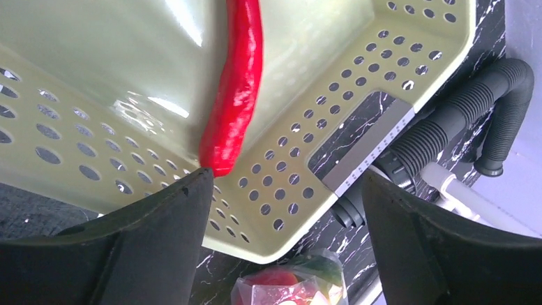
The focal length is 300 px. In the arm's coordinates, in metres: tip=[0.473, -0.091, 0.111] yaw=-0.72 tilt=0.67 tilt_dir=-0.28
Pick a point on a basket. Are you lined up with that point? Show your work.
Basket: pixel (390, 75)
Where the gripper would land, going straight down: (225, 119)
Offset right in the picture ≈ 0.119 m
Offset up in the picture ≈ 0.013 m
Picture right, in the arm's axes = (cos(yaw), sin(yaw)) = (cos(-0.72), sin(-0.72)) = (0.752, -0.659)
Picture up, in the arm's axes = (-sin(yaw), cos(yaw)) = (0.659, 0.752)
Move = offset right × picture right + offset up × picture up = 0.119 × (0.752, -0.659) + 0.013 × (0.659, 0.752) = (0.098, -0.069) m
Target = tip + move = (0.473, -0.091) + (0.098, -0.069) = (0.571, -0.160) m
Distance to move = √(0.098² + (-0.069)²) = 0.120 m
Lined up (within 0.02 m)? 0.120 ≥ 0.02, so no
